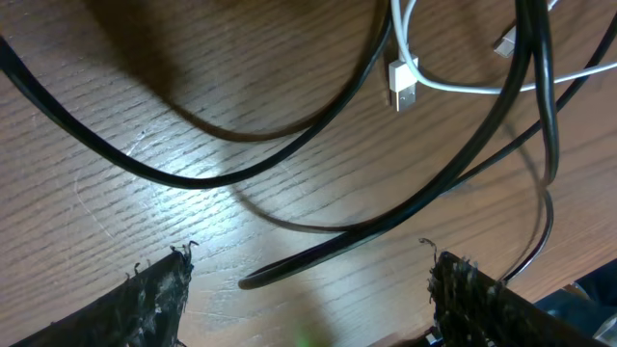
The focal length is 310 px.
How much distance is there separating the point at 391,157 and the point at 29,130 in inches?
6.73

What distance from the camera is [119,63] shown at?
119 millimetres

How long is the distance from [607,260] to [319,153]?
0.42 metres

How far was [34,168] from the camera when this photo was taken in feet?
0.42

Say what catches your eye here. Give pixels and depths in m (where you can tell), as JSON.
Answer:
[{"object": "cables", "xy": [526, 28]}, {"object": "flat silver plug", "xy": [400, 86], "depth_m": 0.159}]

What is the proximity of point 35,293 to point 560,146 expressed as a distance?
0.34 m

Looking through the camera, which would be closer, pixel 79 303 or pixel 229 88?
pixel 229 88

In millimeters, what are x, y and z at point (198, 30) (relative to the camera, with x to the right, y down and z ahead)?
(-42, -55, 122)

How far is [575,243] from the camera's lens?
1.042ft

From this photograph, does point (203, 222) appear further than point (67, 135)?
Yes

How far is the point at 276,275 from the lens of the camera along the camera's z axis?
0.20 metres

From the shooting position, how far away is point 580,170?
0.25m

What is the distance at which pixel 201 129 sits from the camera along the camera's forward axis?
0.14 m

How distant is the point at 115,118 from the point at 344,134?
0.349ft

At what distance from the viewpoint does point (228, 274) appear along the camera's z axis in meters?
0.19

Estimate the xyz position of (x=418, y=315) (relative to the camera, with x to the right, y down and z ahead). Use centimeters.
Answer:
(10.6, 13.4, 29.0)

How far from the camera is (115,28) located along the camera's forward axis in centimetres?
11.3

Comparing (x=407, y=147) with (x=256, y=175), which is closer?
(x=256, y=175)
